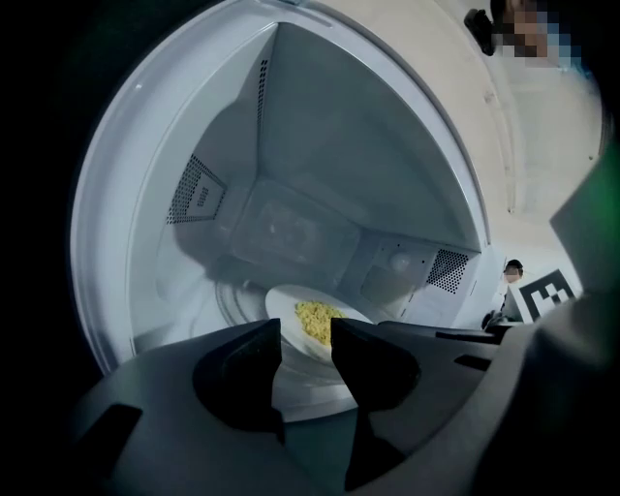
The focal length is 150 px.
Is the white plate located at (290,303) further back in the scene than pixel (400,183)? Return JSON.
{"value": true}
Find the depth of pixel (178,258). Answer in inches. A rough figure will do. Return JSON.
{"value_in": 4}
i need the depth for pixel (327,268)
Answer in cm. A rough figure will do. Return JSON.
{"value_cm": 37}
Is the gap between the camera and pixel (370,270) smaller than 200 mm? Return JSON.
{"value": false}
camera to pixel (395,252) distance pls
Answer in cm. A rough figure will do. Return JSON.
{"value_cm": 26}
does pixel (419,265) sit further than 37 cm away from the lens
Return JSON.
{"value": false}
